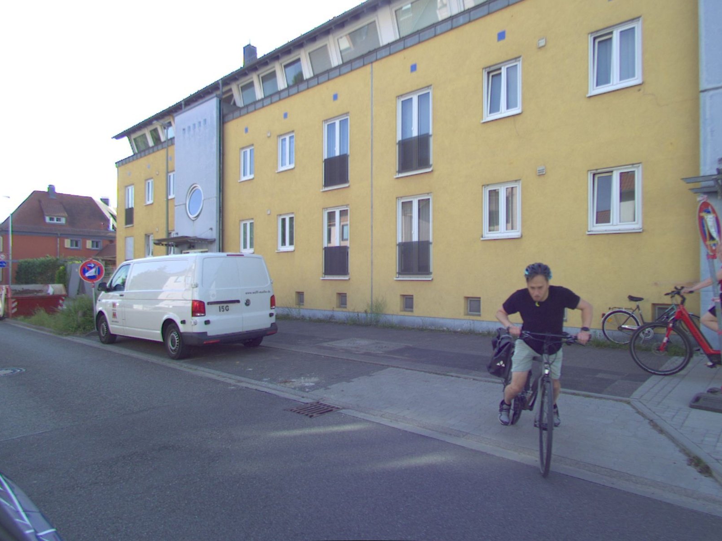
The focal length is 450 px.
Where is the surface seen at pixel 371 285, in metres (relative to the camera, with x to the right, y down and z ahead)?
(0.30, 0.42, 13.04)

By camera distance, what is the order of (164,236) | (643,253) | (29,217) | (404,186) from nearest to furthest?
(643,253) → (404,186) → (164,236) → (29,217)

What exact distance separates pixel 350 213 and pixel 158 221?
42.8 feet

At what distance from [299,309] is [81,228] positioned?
143 ft

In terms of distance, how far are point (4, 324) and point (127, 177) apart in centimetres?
1109

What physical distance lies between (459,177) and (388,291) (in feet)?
11.9

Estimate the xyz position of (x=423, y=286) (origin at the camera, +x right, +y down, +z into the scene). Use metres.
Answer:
(1.67, 0.40, 11.89)

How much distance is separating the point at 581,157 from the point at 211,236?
45.3 feet

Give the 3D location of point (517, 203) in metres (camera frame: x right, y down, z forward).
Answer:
(3.60, -1.51, 10.26)

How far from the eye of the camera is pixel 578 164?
9294 millimetres

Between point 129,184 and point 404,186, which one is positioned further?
point 129,184

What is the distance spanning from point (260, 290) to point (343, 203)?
229 inches

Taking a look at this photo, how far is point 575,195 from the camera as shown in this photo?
9392 mm

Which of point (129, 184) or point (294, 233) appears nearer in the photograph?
point (294, 233)

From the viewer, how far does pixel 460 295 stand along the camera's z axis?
11156 mm

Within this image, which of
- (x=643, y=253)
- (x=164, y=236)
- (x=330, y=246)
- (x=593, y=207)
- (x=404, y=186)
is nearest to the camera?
(x=643, y=253)

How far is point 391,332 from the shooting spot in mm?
11319

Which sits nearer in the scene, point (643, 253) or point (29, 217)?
point (643, 253)

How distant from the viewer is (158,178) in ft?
73.6

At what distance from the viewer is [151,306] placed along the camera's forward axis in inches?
344

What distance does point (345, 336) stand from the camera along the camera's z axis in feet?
34.6

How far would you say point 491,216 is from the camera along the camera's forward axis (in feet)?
36.1

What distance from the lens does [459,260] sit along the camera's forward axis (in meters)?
11.2
